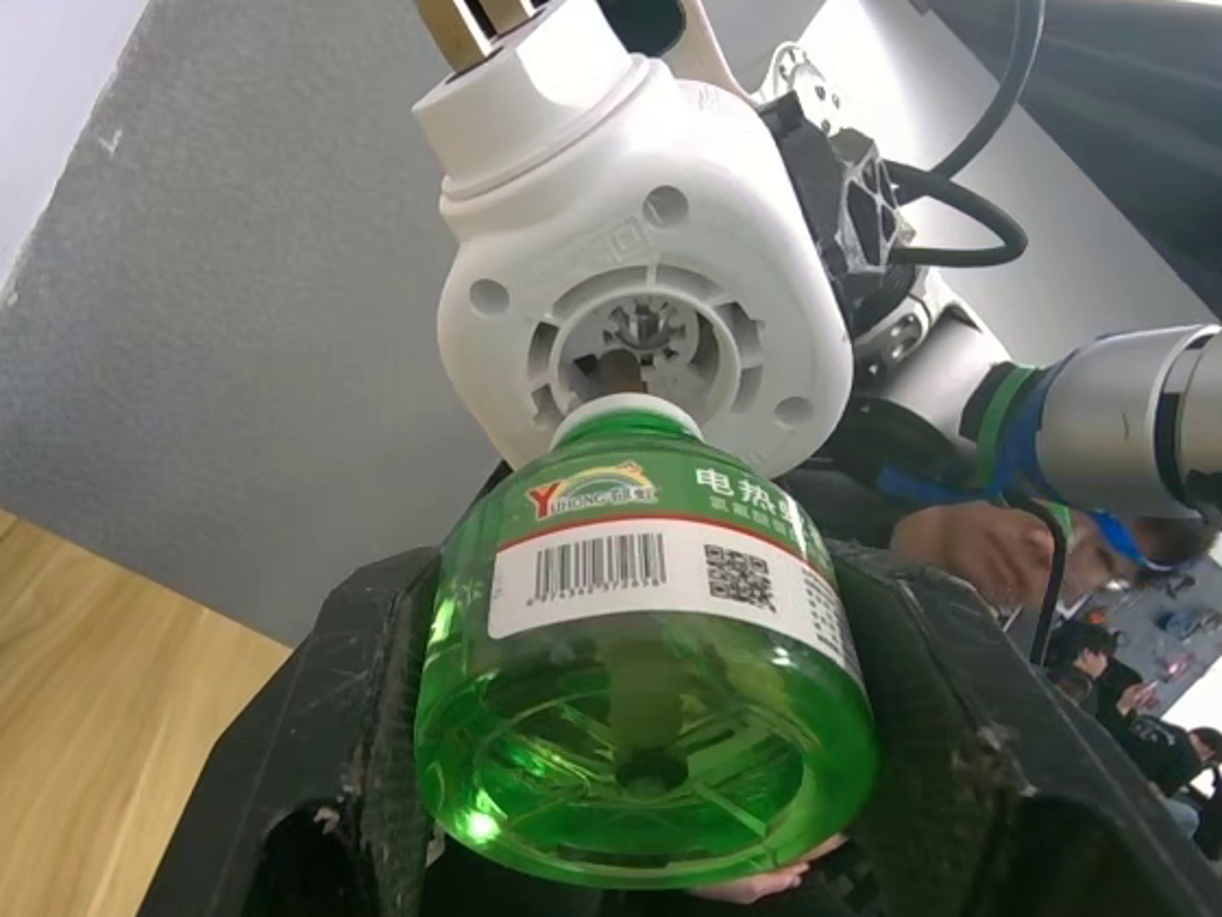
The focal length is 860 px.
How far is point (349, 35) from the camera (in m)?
0.568
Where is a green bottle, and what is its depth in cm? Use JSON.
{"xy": [648, 719], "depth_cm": 7.1}
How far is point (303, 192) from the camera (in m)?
0.613
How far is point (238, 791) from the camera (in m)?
0.060
